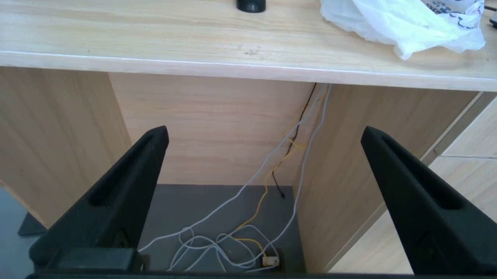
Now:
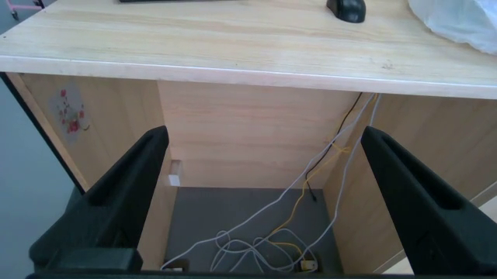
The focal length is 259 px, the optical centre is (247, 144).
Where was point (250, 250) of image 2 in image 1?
[212, 246]
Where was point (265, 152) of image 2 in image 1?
[227, 148]
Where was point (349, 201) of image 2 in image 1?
[309, 197]
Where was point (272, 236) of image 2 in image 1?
[236, 232]
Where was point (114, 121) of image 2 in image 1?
[38, 113]
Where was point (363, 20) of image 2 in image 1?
[262, 10]
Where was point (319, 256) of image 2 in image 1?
[282, 252]
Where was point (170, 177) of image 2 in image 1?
hidden
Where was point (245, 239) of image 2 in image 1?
[209, 236]
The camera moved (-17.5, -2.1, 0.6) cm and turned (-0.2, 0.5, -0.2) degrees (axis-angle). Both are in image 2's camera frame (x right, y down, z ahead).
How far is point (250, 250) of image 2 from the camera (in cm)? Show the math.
In image 1: (212, 246)
Lens distortion: small
With the camera's turn undone = (212, 246) rotated by (0.2, -0.5, 0.2) degrees = (209, 245)
Parallax in x = 209 − 250 = -41 px
Pixels from centre = 209 − 247 = -38 px
Depth = (focal length × move right − pixels from centre × move ahead) / parallax = (259 × (-17.5) − (-38) × 0.6) / (-41) = (-4532.5 − (-22.8)) / (-41) = -4509.7 / (-41) = 110.0 cm
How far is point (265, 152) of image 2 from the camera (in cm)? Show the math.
In image 1: (227, 148)
Lens distortion: small
With the camera's turn undone = (227, 148) rotated by (0.2, -0.5, 0.2) degrees = (225, 147)
Parallax in x = 225 − 265 = -40 px
Pixels from centre = 225 − 247 = -22 px
Depth = (focal length × move right − pixels from centre × move ahead) / parallax = (259 × (-17.5) − (-22) × 0.6) / (-40) = (-4532.5 − (-13.2)) / (-40) = -4519.3 / (-40) = 113.0 cm
